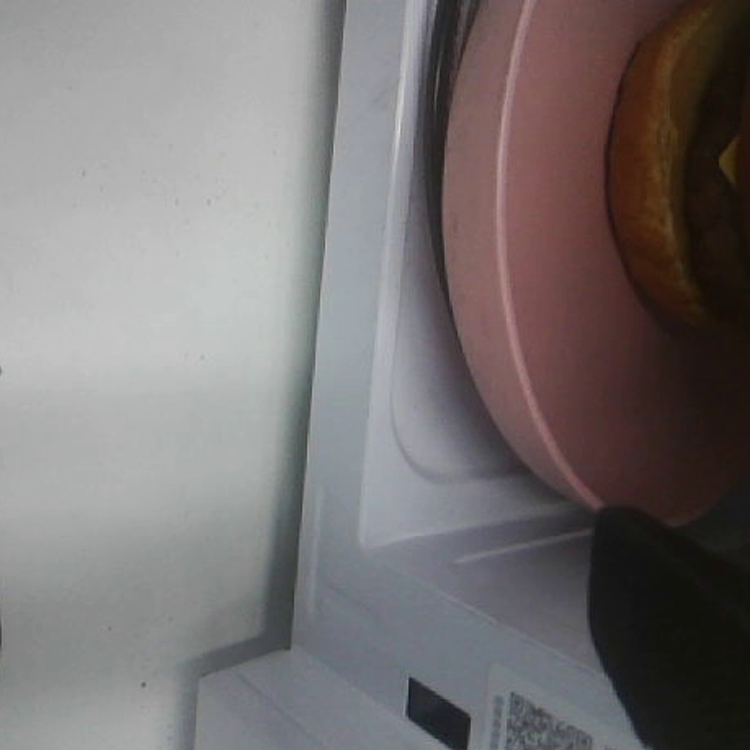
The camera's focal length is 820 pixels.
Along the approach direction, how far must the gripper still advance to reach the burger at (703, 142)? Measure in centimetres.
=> The burger at (703, 142) is 13.3 centimetres ahead.
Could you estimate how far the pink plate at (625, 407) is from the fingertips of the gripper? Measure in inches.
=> Something like 7.7 inches.
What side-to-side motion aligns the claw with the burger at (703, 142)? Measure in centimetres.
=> 12.0 centimetres to the right, more or less.
